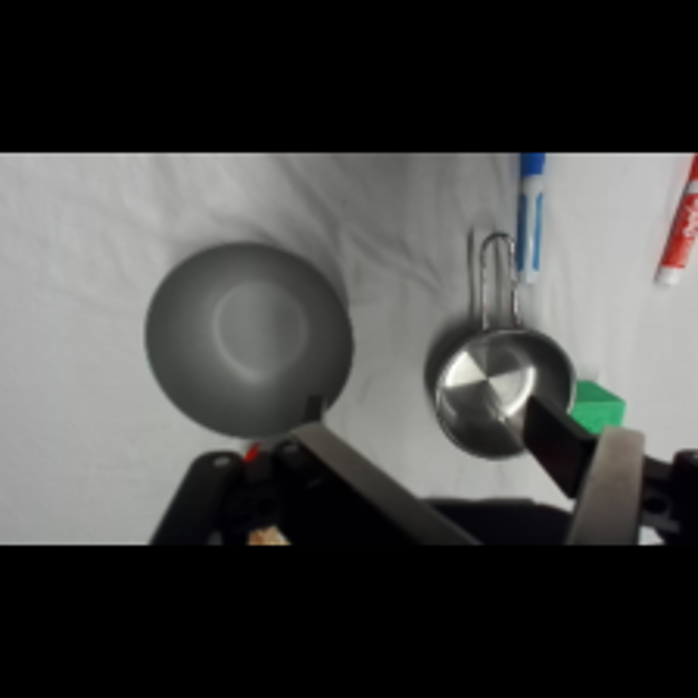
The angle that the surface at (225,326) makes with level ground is 2°.
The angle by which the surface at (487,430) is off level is 35°.
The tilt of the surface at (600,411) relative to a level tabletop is 7°.
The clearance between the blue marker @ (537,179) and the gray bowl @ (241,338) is 0.168 m.
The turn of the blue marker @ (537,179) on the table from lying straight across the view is 85°.
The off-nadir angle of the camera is 17°.
